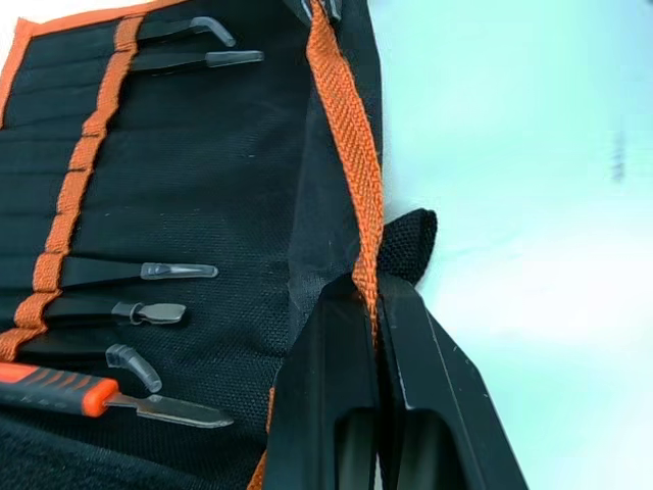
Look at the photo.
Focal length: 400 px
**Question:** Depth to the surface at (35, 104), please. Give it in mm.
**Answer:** Roughly 198 millimetres.

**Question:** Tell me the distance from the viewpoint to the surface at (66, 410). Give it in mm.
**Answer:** Roughly 110 millimetres.

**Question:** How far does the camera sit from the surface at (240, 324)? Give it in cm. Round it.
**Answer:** Roughly 12 centimetres.

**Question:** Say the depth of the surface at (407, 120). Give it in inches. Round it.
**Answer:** Roughly 5 inches.

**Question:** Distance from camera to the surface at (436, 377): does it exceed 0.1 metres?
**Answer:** No.

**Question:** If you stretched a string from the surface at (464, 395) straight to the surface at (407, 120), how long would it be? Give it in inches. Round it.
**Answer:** Roughly 4 inches.

